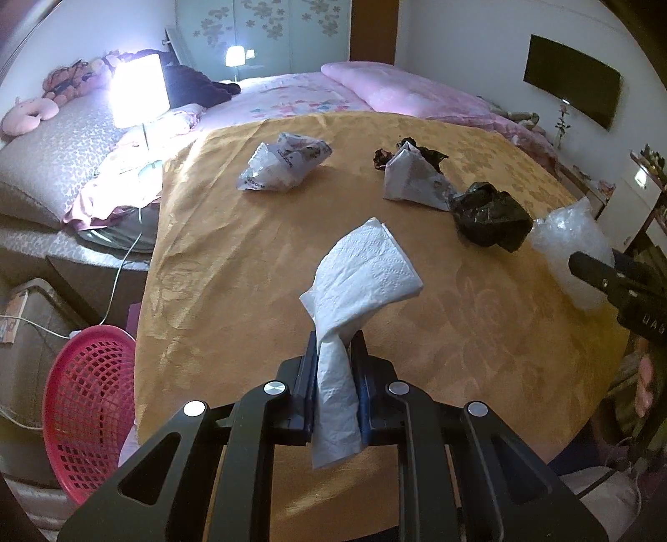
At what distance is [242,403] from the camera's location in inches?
2.64

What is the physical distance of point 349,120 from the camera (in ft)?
1.135

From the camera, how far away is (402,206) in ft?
0.678

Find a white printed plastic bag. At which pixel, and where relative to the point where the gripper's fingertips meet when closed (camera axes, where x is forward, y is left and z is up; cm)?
[279, 165], offset (5.6, 4.2, 12.4)

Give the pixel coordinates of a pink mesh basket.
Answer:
(90, 413)

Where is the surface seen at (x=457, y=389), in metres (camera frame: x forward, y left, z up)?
(0.115, -0.065, -0.058)

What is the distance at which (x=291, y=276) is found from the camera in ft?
0.512

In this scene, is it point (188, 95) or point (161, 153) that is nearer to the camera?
point (161, 153)

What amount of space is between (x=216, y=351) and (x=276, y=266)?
6.5 centimetres

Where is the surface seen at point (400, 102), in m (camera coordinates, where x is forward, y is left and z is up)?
(0.644, -0.209, 0.542)

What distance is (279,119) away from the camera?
1.122ft

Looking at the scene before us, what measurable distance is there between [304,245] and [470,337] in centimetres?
12.2

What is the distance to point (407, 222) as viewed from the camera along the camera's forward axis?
19.4 centimetres

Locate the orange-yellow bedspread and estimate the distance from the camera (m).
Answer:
(234, 267), 0.158 m

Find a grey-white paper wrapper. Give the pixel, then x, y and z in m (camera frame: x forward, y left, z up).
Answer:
(411, 181), at (0.195, -0.064, 0.079)

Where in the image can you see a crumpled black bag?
(490,219)

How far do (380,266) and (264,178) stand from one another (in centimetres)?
14.7

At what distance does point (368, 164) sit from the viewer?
252 mm

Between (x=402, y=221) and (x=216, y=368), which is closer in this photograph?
(x=216, y=368)

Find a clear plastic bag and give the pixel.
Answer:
(571,242)

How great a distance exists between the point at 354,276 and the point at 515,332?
0.122 m

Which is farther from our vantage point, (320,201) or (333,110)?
(333,110)

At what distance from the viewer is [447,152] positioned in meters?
0.298
